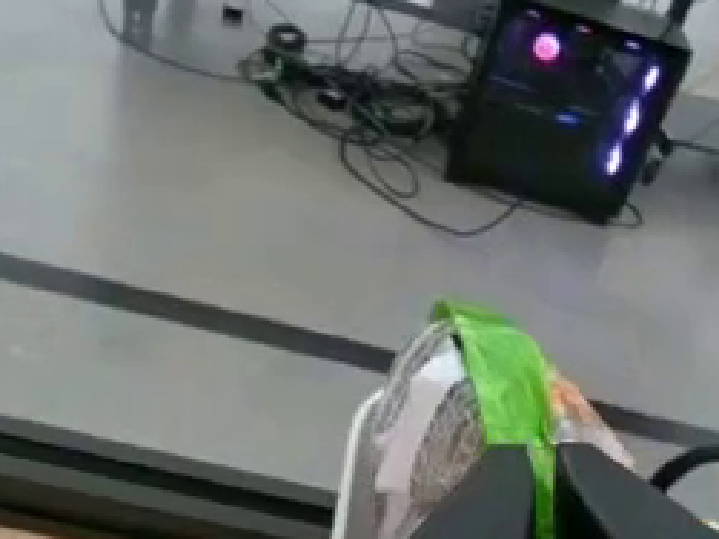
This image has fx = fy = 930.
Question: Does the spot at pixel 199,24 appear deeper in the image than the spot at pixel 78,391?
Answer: Yep.

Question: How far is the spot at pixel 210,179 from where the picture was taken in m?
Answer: 2.08 meters.

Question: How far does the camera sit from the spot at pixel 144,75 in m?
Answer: 2.40 meters.

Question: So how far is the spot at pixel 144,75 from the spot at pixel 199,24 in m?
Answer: 0.41 meters.

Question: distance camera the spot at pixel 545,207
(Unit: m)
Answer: 2.35 meters.

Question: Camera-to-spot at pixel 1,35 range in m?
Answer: 2.39 meters.

